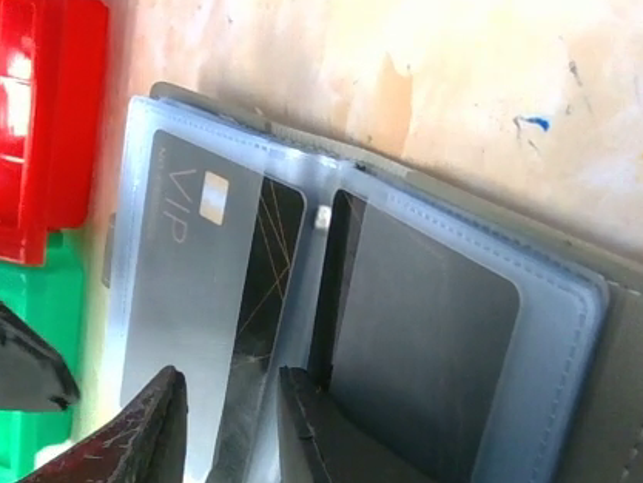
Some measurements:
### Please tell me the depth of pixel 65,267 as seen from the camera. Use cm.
Its depth is about 29.9 cm.

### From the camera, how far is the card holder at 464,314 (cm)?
10.5 cm, roughly.

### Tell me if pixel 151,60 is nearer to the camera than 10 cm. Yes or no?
no

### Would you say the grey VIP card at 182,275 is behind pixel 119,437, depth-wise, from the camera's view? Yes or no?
yes

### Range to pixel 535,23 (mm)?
About 106 mm from the camera.

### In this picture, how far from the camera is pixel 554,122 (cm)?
10.3 cm, roughly.

